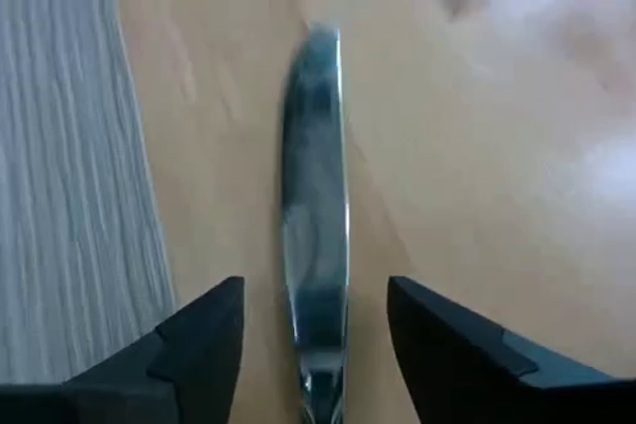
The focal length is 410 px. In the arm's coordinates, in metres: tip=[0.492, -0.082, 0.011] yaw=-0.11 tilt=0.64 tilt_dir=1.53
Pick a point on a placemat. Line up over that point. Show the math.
Placemat: pixel (3, 178)
Spot straight below the gripper: (327, 305)
Gap right in the picture ≈ -0.107 m
Gap up in the picture ≈ 0.041 m
Picture right, in the arm's axes = (cos(yaw), sin(yaw)) = (cos(-0.11), sin(-0.11)) = (0.994, -0.110)
Picture up, in the arm's axes = (-sin(yaw), cos(yaw)) = (0.110, 0.994)
Move = gap right × picture right + gap up × picture up = -0.107 × (0.994, -0.110) + 0.041 × (0.110, 0.994) = (-0.102, 0.053) m
New position = tip + move = (0.492, -0.082) + (-0.102, 0.053) = (0.390, -0.029) m
Length of the move = √((-0.102)² + 0.053²) = 0.115 m
Lined up before moving (within 0.02 m)? 0.115 ≥ 0.02, so no
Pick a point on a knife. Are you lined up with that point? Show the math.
Knife: pixel (312, 218)
Spot straight below the gripper: (327, 305)
Gap right in the picture ≈ -0.004 m
Gap up in the picture ≈ 0.026 m
Picture right, in the arm's axes = (cos(yaw), sin(yaw)) = (cos(-0.11), sin(-0.11)) = (0.994, -0.110)
Picture up, in the arm's axes = (-sin(yaw), cos(yaw)) = (0.110, 0.994)
Move = gap right × picture right + gap up × picture up = -0.004 × (0.994, -0.110) + 0.026 × (0.110, 0.994) = (-0.001, 0.026) m
New position = tip + move = (0.492, -0.082) + (-0.001, 0.026) = (0.491, -0.056) m
Length of the move = √((-0.001)² + 0.026²) = 0.026 m
Lined up (within 0.02 m)? 0.026 ≥ 0.02, so no
